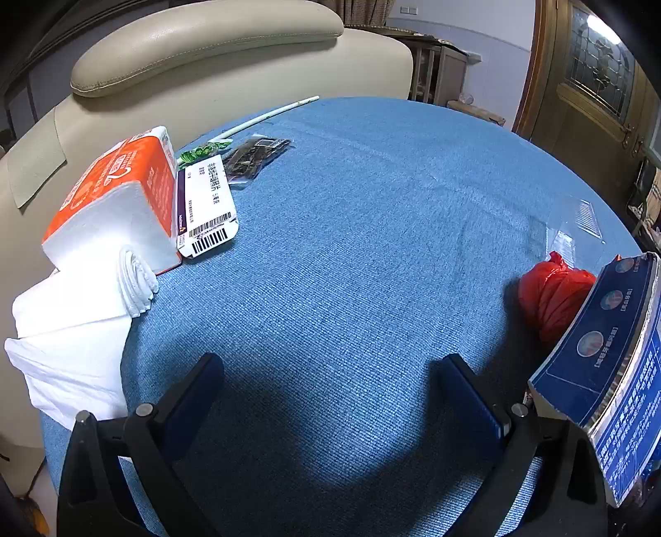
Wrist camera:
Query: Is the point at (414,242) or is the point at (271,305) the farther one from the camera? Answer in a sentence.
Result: Ranking the point at (414,242) and the point at (271,305) by depth, the farther comes out as the point at (414,242).
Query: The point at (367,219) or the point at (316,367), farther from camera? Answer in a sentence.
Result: Between the point at (367,219) and the point at (316,367), the greater distance from the camera belongs to the point at (367,219).
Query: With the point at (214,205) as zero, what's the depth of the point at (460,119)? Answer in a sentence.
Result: Compared with the point at (214,205), the point at (460,119) is farther from the lens by 18.9 cm.
